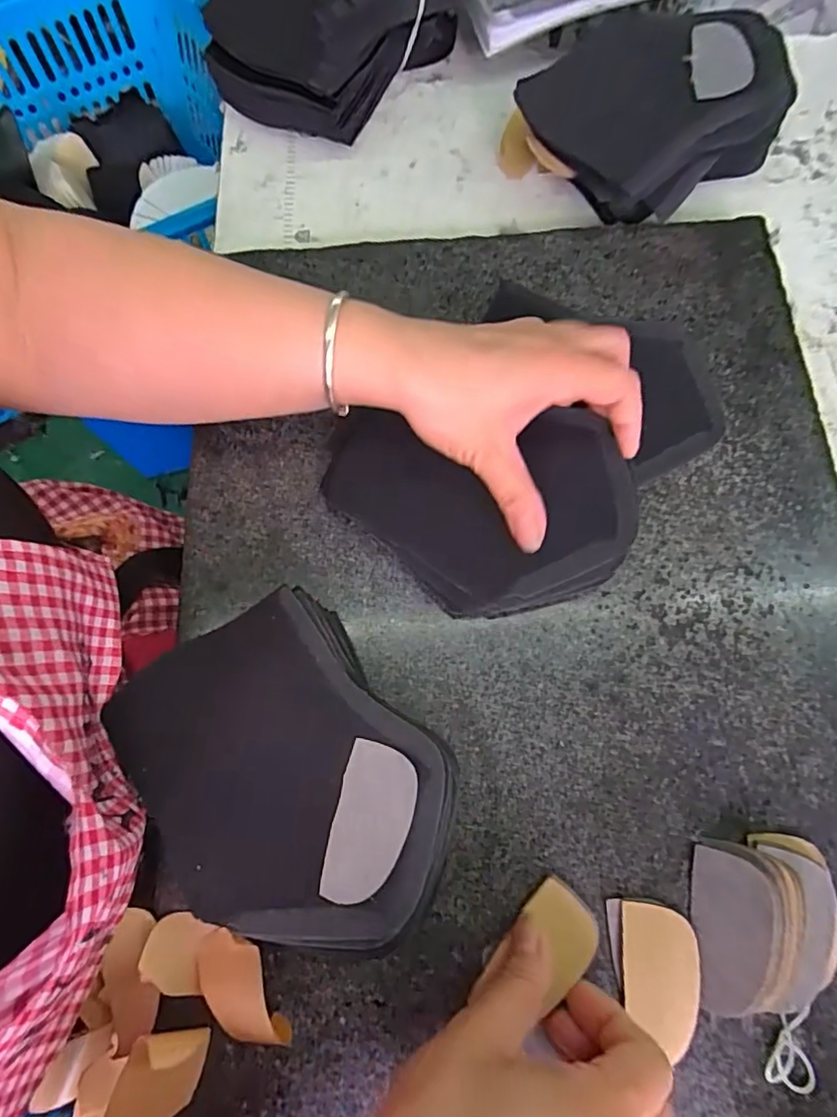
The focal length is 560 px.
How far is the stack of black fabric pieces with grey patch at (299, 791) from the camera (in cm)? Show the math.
Edges: (282, 586), (285, 947)
Physical span ≈ 18.1 cm
Span in the image = √((285 - 282)² + (947 - 586)²) = 361 px
Depth = focal length · physical span / span in the image = 560 · 18.1 / 361 = 28.1 cm
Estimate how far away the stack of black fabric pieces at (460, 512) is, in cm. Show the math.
Edges: (323, 498), (639, 496)
Physical span ≈ 18.0 cm
Span in the image = √((639 - 323)² + (498 - 496)²) = 316 px
Depth = focal length · physical span / span in the image = 560 · 18.0 / 316 = 31.9 cm
